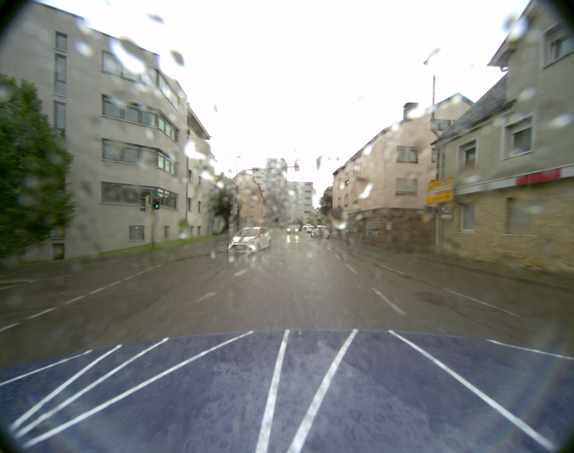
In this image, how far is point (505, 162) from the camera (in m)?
8.10

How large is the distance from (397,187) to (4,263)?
78.9ft

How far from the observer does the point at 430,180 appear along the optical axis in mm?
16886

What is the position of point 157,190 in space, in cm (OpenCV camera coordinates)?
(-994, -294, 1530)

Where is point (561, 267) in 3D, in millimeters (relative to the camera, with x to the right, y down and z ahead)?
(8898, 1271, 6566)

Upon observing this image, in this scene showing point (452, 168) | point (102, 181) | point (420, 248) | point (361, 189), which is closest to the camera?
point (452, 168)

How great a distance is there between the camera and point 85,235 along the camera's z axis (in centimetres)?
1311

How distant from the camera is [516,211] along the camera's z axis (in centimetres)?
801

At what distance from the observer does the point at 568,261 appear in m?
6.40

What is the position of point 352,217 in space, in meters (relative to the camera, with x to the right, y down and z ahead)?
(7.15, -1.27, 22.25)

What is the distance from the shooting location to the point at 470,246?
957cm

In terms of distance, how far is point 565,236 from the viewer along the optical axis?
6.49m

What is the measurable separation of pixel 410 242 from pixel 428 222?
7.62 feet

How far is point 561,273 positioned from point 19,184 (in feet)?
68.9

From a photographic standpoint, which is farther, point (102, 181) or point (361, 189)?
point (361, 189)

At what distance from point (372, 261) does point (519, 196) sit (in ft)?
19.4

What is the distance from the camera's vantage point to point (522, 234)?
7.81 metres

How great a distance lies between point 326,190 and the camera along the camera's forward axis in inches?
2057

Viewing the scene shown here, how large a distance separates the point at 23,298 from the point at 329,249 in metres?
12.9

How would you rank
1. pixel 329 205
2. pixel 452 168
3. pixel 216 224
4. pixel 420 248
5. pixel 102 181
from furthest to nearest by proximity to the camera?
pixel 329 205 → pixel 216 224 → pixel 420 248 → pixel 102 181 → pixel 452 168

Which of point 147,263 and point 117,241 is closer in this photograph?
point 147,263

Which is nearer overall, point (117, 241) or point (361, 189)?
point (117, 241)

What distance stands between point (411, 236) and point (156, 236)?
20341mm
